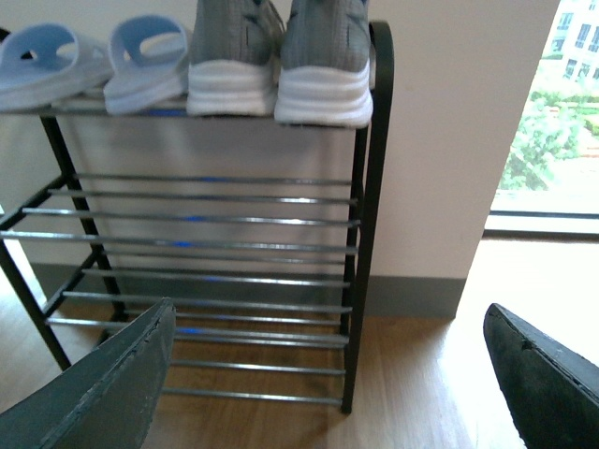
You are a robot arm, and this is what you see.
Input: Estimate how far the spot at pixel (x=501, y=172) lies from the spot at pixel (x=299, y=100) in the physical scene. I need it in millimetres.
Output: 400 mm
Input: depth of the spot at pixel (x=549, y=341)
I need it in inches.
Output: 3.2 in
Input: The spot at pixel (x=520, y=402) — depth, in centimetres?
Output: 8.4 cm
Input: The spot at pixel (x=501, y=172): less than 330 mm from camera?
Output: no
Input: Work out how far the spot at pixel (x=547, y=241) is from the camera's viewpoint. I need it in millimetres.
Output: 1078 mm
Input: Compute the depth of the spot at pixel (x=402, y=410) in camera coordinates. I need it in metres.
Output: 0.636 m
